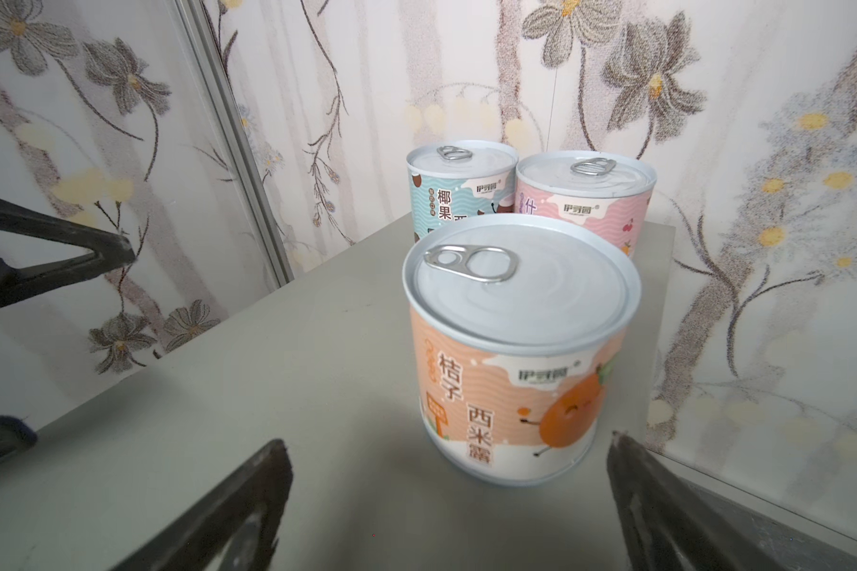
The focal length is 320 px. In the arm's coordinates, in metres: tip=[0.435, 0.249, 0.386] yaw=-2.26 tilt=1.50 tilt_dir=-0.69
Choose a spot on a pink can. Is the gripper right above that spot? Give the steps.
Pink can: pixel (590, 189)
Where the gripper would land: (448, 506)
Error right in the picture ≈ 0.076 m
Error up in the picture ≈ 0.107 m
Picture right, in the arm's axes = (cos(yaw), sin(yaw)) = (cos(-2.26), sin(-2.26)) = (-0.636, -0.772)
Picture up, in the arm's axes = (-sin(yaw), cos(yaw)) = (0.772, -0.636)
Move = error right * picture right + error up * picture up = 0.076 * (-0.636, -0.772) + 0.107 * (0.772, -0.636) = (0.034, -0.127) m
Target = tip + move = (0.435, 0.249) + (0.034, -0.127) = (0.469, 0.122) m
Length of the move = sqrt(0.034^2 + (-0.127)^2) = 0.131 m
Lined up (within 0.02 m)? 0.131 >= 0.02, so no
